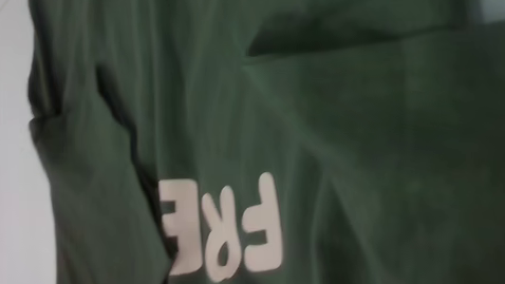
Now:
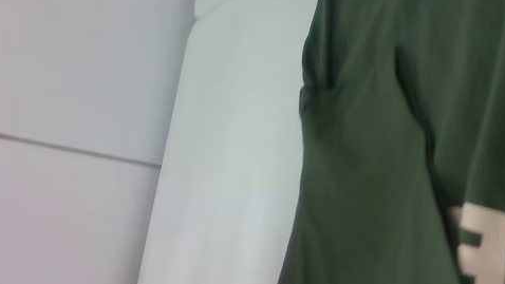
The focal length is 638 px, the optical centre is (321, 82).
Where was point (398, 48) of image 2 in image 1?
[99, 65]
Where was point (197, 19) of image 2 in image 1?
out of view
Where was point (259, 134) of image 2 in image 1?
[17, 175]
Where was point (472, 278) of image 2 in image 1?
[175, 238]
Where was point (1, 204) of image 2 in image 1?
out of view
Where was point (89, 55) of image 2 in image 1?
out of view
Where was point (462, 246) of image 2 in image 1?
[164, 216]
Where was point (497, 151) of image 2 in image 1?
[172, 132]
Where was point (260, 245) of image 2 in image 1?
[38, 277]
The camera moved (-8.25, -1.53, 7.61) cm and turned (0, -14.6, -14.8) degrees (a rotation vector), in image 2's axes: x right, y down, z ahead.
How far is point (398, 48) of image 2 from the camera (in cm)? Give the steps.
Match in image 1: (99, 65)
Lens distortion: small
With the camera's turn undone = (99, 65) rotated by (0, 14.6, 14.8) degrees = (279, 33)
Shift in x = 279 - 398 = -119 px
Pixels from centre = 279 - 321 = -42 px
Depth = (focal length × move right - pixels from centre × move ahead) / shift = (638 × (-8.25) - (-42) × 7.61) / (-119) = (-5263.5 - (-319.62)) / (-119) = -4943.88 / (-119) = 41.5 cm
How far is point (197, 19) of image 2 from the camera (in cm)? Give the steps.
Match in image 1: out of view, so can't triangulate
Estimated depth ≈ 85.8 cm
